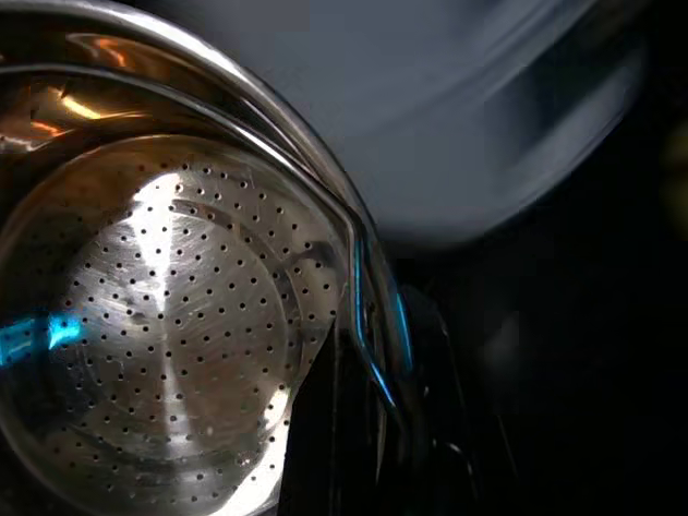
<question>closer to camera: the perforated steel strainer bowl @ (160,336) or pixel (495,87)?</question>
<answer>the perforated steel strainer bowl @ (160,336)</answer>
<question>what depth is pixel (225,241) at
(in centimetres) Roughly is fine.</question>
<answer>16 cm</answer>
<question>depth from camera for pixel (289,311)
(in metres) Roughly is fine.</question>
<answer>0.16 m</answer>
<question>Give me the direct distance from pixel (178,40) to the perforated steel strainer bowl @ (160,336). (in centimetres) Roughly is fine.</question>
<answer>11 cm</answer>
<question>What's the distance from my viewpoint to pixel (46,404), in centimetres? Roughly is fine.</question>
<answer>16 cm</answer>
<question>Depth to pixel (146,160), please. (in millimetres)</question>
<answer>152 mm</answer>
